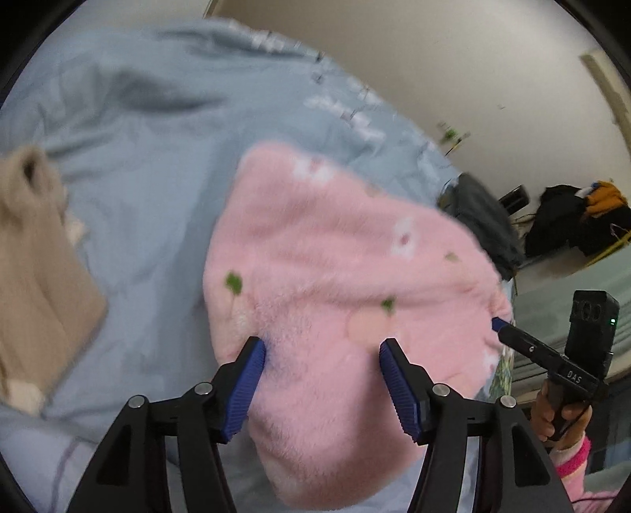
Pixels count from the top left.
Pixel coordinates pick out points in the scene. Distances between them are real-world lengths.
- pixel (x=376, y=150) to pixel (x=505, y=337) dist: 38.9 centimeters
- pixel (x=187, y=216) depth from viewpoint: 22.3 centimeters
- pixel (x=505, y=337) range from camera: 18.7 centimeters
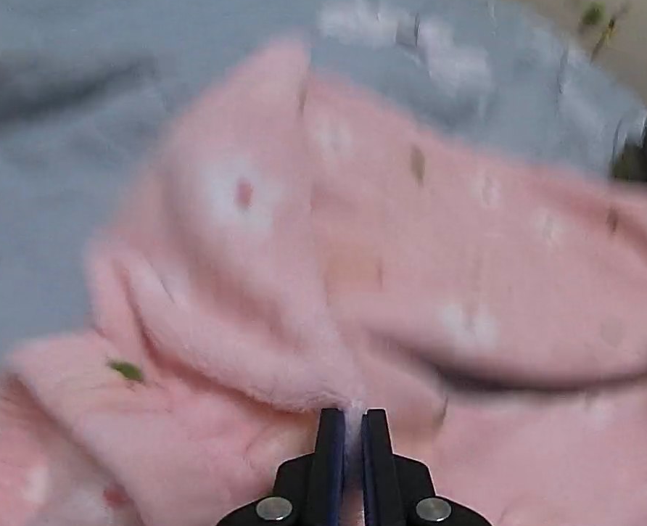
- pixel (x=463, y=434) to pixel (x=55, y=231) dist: 26.4 centimeters
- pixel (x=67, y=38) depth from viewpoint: 26.9 centimeters
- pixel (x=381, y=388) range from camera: 16.2 centimeters
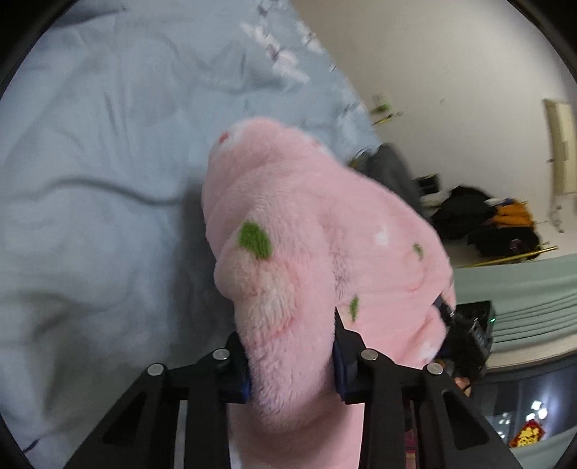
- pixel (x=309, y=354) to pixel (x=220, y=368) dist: 3.3 centimeters
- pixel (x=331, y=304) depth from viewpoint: 8.7 centimeters
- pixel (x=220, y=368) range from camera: 6.9 centimeters
